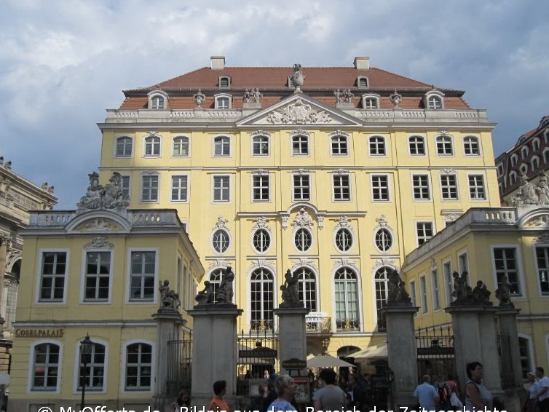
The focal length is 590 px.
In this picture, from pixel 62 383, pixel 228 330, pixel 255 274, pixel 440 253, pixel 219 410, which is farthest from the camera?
pixel 255 274

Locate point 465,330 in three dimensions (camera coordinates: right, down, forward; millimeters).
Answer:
(6441, 4183, 19780)

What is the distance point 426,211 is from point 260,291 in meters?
13.1

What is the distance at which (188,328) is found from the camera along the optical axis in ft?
101

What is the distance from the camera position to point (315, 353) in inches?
1501

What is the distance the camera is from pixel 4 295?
154ft

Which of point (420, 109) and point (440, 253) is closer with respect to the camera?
point (440, 253)

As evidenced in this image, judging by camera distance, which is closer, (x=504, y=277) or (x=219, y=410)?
(x=219, y=410)

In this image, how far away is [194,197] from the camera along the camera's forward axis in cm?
4157

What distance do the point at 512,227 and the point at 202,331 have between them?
56.7ft

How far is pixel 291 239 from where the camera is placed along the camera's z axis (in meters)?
40.5

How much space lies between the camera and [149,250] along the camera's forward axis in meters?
26.7

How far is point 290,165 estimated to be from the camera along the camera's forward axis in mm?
42251

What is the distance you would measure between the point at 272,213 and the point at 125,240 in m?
15.8

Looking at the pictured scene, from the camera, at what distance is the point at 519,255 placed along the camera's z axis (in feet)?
94.9

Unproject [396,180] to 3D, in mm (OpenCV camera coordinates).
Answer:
(8798, -1813, 42312)

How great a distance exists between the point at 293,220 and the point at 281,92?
11.1 m

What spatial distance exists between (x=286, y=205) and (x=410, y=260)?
9.27 m

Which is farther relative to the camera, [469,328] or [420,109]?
[420,109]

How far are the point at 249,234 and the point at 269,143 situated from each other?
7.07 m

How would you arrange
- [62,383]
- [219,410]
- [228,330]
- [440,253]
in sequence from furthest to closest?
[440,253], [62,383], [228,330], [219,410]

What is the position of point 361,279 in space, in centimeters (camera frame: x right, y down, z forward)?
(587, 499, 3959)

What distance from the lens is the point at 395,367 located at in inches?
766
